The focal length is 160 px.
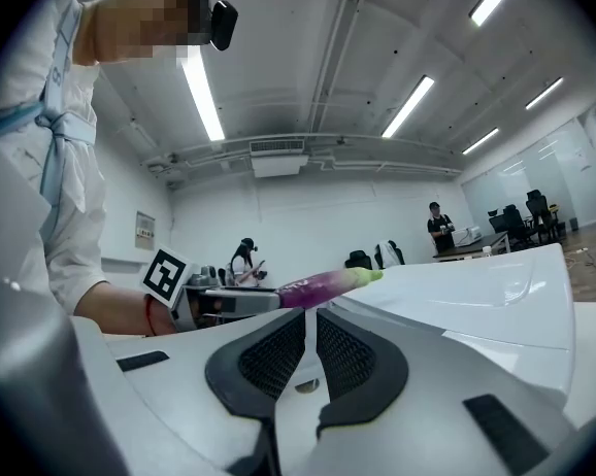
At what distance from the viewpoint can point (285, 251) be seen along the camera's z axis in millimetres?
2813

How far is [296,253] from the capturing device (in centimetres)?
282.2

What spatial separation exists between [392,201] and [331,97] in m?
2.54

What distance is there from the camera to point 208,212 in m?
2.79

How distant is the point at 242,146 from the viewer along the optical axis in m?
2.58

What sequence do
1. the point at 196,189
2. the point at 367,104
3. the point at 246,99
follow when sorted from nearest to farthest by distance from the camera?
the point at 246,99, the point at 367,104, the point at 196,189

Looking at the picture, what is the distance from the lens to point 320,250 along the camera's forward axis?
286.2 cm

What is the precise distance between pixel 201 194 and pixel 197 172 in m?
0.52

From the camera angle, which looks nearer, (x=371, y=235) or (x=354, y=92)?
(x=354, y=92)

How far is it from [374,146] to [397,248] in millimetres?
2614

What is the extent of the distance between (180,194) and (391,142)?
4.97m

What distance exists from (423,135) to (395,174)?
1.56m

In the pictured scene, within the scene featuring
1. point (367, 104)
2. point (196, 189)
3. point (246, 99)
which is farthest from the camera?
point (196, 189)

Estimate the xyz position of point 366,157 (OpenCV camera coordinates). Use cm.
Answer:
(154.7, -184.2, 310.2)

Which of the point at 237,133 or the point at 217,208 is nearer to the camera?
the point at 237,133

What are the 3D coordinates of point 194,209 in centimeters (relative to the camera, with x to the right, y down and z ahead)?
(-204.3, -53.8, 276.3)

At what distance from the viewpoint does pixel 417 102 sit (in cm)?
136.2

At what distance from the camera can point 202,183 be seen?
112.45 inches

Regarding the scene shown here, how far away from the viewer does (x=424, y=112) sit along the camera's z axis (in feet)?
7.52

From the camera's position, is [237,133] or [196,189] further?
[196,189]

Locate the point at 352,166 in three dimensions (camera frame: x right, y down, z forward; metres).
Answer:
(1.059, -1.415, 2.796)

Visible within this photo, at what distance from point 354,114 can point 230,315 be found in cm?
354.3

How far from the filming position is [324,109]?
6.776 feet
